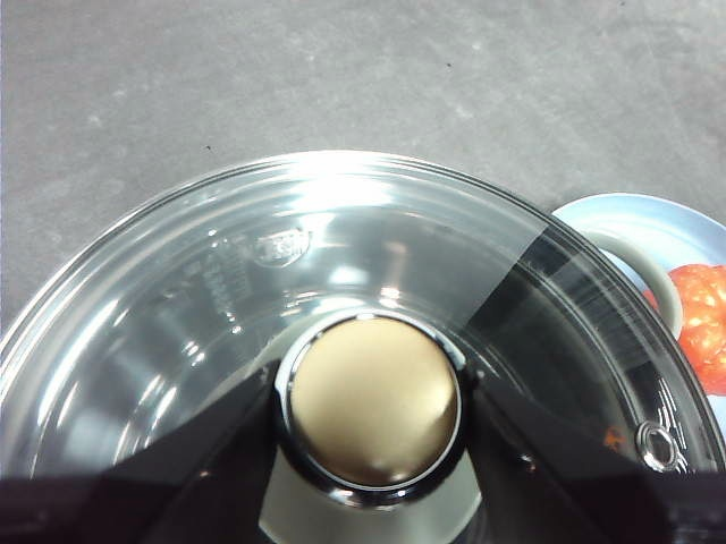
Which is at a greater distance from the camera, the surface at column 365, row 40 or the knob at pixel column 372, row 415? The surface at column 365, row 40.
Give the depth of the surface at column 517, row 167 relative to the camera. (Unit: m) 0.411 m.
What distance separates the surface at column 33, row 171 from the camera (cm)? 36.7 cm.
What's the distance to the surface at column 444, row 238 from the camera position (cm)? 22.7 cm.
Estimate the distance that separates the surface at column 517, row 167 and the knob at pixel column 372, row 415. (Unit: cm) 34.0 cm.
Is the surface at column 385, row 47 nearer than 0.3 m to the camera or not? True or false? False.
